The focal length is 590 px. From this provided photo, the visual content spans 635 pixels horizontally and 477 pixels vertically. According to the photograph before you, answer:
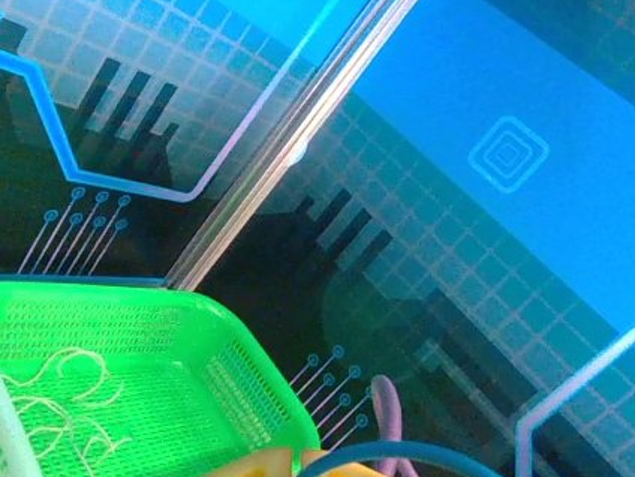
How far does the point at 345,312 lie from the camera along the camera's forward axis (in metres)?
0.823

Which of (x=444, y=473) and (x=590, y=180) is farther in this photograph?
(x=444, y=473)

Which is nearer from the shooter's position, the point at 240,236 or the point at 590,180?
the point at 590,180

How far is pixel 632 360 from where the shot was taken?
2.128 feet

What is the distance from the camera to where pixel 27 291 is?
544 millimetres

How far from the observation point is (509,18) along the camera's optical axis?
2.418 feet

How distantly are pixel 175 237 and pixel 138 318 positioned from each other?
0.769ft

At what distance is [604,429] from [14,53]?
28.58 inches

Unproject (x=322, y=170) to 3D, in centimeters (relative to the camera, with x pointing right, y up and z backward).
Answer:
(0.6, 9.8, -85.5)

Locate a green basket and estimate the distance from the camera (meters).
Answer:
[243,377], 0.742 meters

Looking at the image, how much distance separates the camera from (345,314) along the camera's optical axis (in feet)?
2.700

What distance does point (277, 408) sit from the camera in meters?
0.708

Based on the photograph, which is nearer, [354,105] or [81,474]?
[81,474]

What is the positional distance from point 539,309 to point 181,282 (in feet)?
1.760

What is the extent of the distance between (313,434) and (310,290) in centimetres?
23.4

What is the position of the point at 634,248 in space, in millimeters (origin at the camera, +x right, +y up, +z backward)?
(347, -11, -655)

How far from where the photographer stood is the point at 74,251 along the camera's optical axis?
76.1cm

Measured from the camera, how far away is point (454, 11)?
0.771 meters

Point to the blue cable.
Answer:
(468,470)
